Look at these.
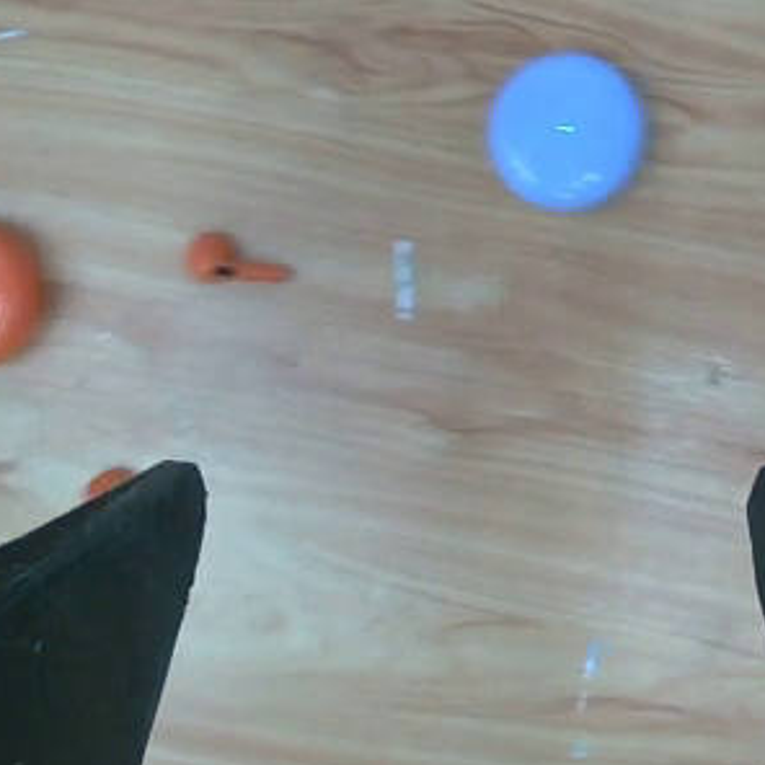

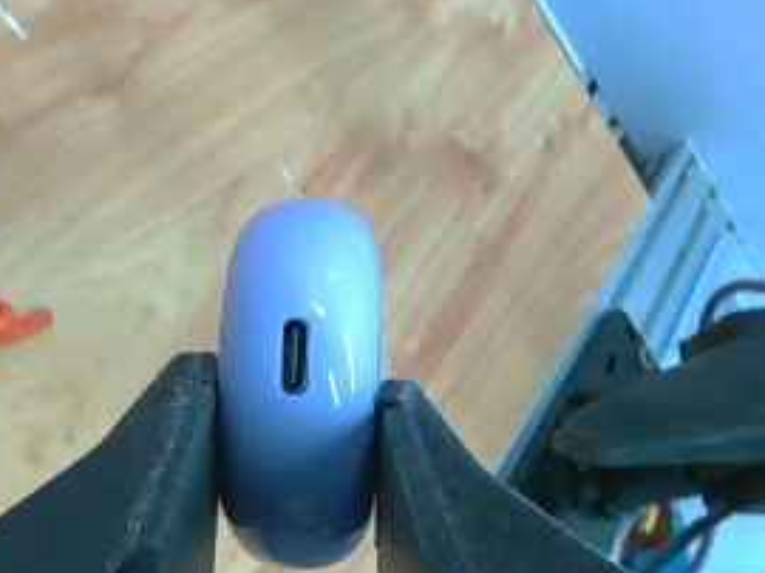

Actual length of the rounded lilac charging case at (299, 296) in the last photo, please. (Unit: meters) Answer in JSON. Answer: {"value_m": 0.046}
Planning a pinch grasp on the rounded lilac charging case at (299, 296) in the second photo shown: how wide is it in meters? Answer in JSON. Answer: {"value_m": 0.019}
